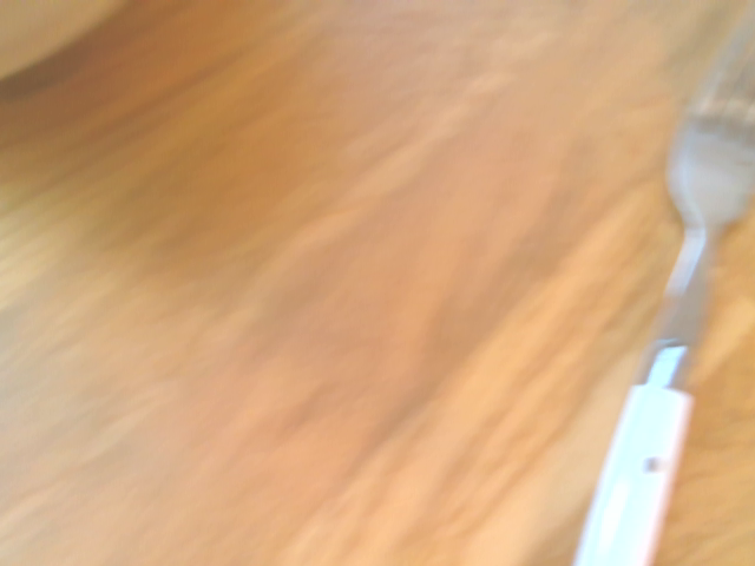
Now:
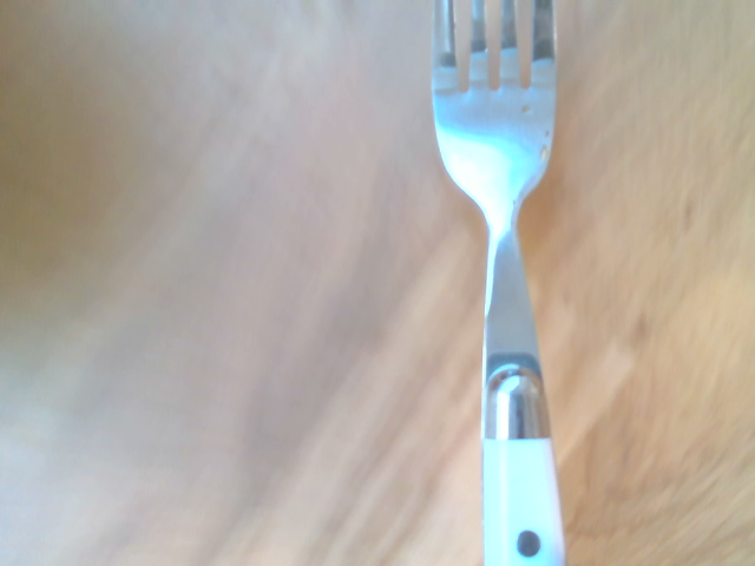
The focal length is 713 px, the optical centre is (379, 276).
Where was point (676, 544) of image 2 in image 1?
out of view
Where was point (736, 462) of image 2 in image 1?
out of view
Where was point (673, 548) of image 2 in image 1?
out of view
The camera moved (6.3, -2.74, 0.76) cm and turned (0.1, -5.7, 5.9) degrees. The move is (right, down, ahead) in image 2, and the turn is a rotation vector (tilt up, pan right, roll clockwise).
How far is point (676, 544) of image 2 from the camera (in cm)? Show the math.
Same point in image 1: out of view, so can't triangulate
Depth by eye ≈ 17.3 cm
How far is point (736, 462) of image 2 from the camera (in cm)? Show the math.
Same point in image 1: out of view, so can't triangulate
Depth by eye ≈ 17.4 cm
